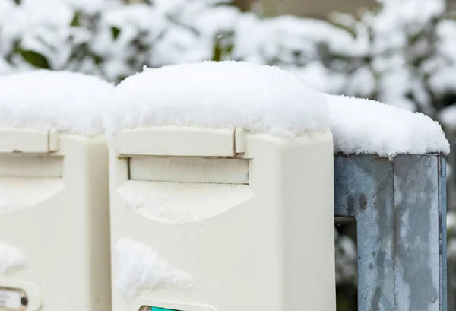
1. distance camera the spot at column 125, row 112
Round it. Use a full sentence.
Seen from the camera, the spot at column 125, row 112 lies at a depth of 1.5 m.
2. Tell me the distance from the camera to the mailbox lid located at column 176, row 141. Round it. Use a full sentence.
The mailbox lid located at column 176, row 141 sits 1.5 m from the camera.
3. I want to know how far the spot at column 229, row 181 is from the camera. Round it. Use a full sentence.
In camera coordinates, the spot at column 229, row 181 has a depth of 1.5 m.
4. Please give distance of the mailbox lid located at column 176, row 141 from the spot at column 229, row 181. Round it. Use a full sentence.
The Euclidean distance from the mailbox lid located at column 176, row 141 to the spot at column 229, row 181 measures 0.1 m.
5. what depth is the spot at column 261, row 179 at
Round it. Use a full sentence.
Seen from the camera, the spot at column 261, row 179 lies at a depth of 1.4 m.
